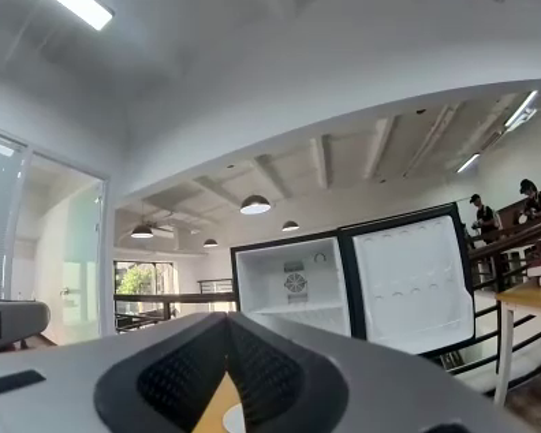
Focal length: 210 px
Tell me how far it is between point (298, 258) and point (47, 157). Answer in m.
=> About 2.310 metres.
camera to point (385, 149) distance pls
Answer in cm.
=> About 430.9 centimetres.
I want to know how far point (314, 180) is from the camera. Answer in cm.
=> About 542.0 centimetres.
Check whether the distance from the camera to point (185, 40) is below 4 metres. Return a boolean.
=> True
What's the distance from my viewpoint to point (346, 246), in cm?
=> About 62.7 centimetres.
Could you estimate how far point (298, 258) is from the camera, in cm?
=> About 90.0 centimetres.
